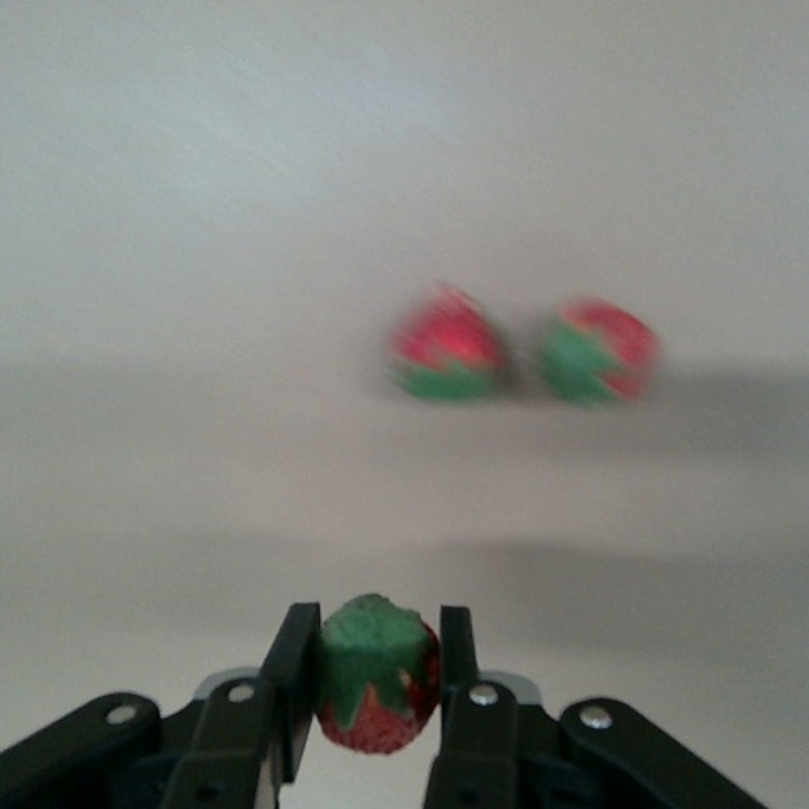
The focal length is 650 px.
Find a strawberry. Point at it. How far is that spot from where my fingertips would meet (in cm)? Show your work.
Where the fingertips would meet: pixel (382, 644), depth ≈ 16.4 cm
Strawberry: pixel (378, 653), depth ≈ 13.4 cm
Forward = object depth − fingertip depth = 13.4 − 16.4 = -3.0 cm
Right of the fingertips ≈ 0.1 cm
Down from the fingertips ≈ -0.9 cm
Straight-line distance = √(forward² + right² + down²) = √((-3.0)² + 0.1² + (-0.9)²) = 3.1 cm
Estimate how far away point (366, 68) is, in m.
0.202
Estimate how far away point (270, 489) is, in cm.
23.7
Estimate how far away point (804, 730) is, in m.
0.235
